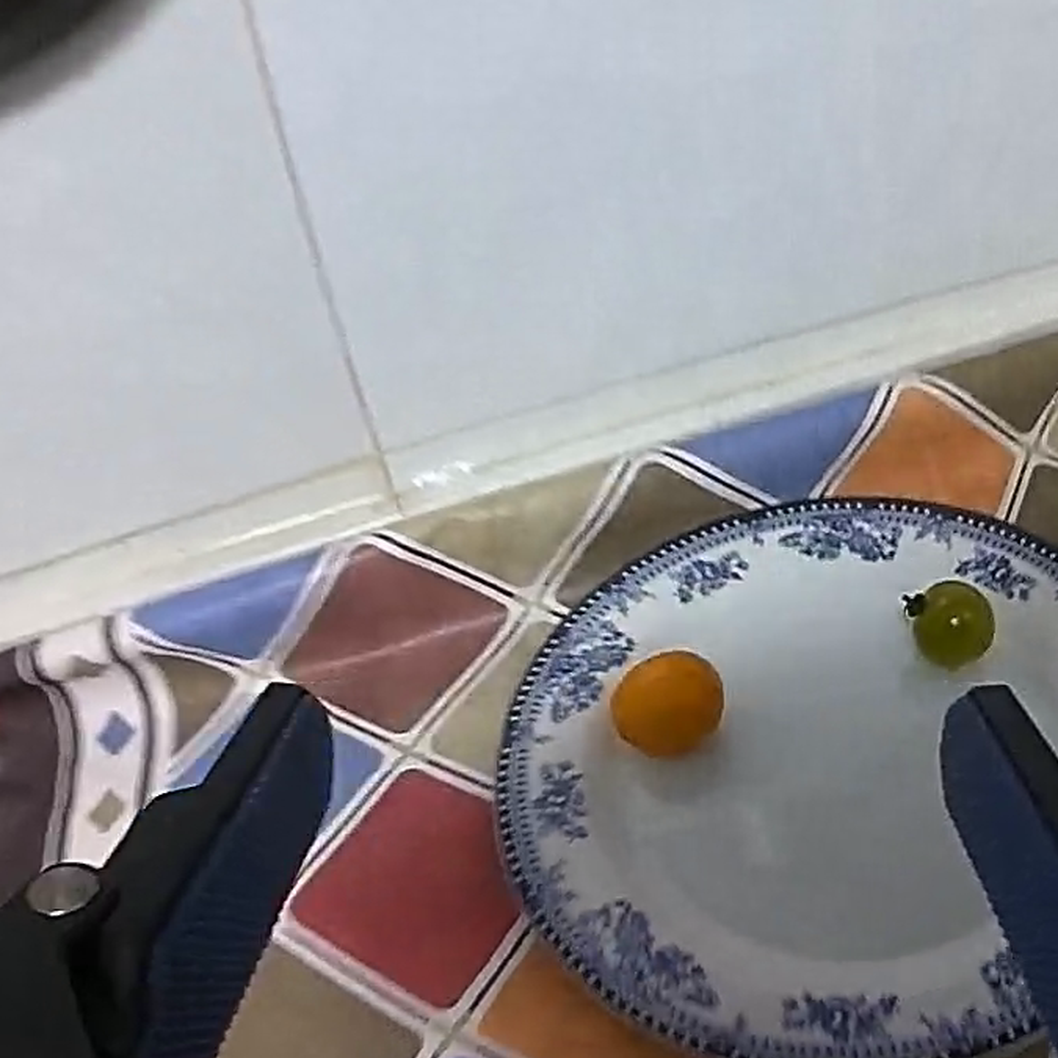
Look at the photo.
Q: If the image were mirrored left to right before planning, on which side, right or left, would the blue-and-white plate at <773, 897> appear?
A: left
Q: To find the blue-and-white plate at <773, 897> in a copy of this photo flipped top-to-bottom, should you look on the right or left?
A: right
